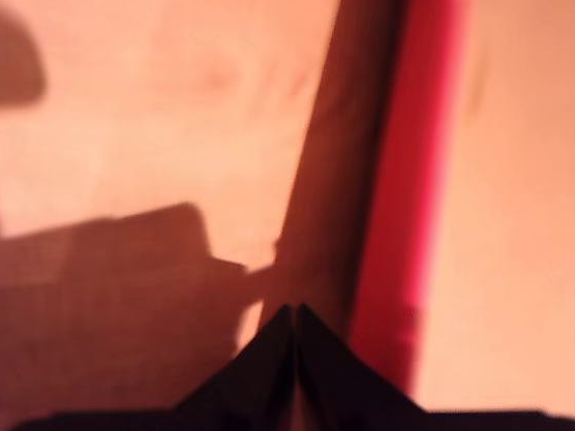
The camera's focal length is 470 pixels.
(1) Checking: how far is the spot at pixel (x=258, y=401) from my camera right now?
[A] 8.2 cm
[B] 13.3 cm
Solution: A
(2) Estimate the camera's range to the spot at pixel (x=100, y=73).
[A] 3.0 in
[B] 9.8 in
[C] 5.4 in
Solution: C
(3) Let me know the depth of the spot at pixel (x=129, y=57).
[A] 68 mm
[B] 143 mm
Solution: B
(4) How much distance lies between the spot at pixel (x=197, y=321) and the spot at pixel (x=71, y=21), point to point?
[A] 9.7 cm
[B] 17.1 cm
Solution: A
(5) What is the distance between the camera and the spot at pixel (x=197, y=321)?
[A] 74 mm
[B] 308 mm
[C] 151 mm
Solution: C
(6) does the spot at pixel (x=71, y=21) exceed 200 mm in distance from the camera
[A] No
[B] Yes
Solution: A
